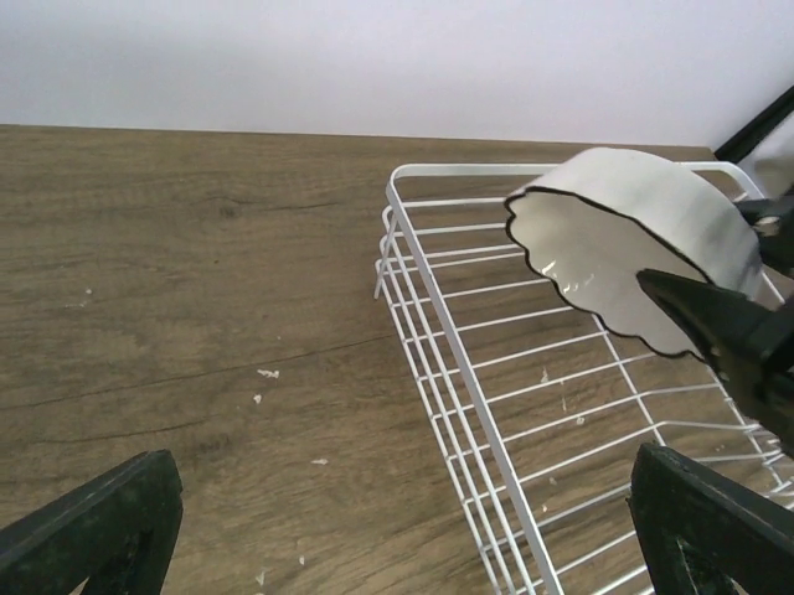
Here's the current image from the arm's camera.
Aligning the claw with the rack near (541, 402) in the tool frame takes 11.7 cm right and 17.7 cm down.
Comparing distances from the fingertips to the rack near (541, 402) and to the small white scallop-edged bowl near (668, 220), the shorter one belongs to the small white scallop-edged bowl.
